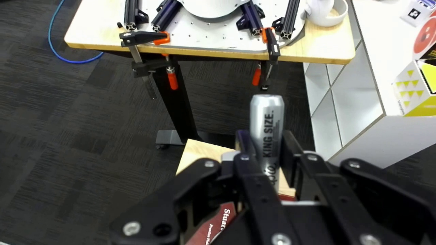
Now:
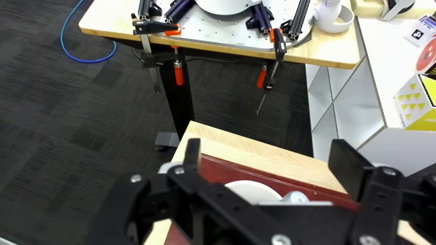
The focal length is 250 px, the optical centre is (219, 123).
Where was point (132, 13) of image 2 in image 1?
[118, 22]
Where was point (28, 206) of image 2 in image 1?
[38, 214]
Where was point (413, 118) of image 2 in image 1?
[412, 106]
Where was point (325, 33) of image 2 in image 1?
[318, 27]
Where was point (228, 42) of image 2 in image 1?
[219, 47]
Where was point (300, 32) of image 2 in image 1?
[293, 29]
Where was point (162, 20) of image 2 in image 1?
[150, 28]
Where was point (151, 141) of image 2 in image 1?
[151, 139]
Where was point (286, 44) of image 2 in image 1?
[280, 44]
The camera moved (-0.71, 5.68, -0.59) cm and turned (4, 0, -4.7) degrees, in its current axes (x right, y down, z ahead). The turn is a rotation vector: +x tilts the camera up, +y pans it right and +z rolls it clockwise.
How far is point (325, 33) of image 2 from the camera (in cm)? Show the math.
In image 1: (318, 27)
Lens distortion: small
With the camera's turn undone = (318, 27) rotated by (-4, 0, 4.7) degrees = (322, 55)
Disparity in y = 55 - 33 = 22 px
Pixels from centre = 55 - 123 = -68 px
Depth = (focal length × move down - pixels from centre × move ahead) / disparity = (250 × 5.68 - (-68) × (-0.59)) / 22 = (1420 - 40.12) / 22 = 1379.88 / 22 = 62.7 cm
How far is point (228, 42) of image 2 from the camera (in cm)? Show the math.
In image 1: (219, 47)
Lens distortion: small
With the camera's turn undone = (219, 47) rotated by (-4, 0, 4.7) degrees = (224, 66)
Disparity in y = 66 - 42 = 24 px
Pixels from centre = 66 - 123 = -57 px
Depth = (focal length × move down - pixels from centre × move ahead) / disparity = (250 × 5.68 - (-57) × (-0.59)) / 24 = (1420 - 33.63) / 24 = 1386.37 / 24 = 57.8 cm
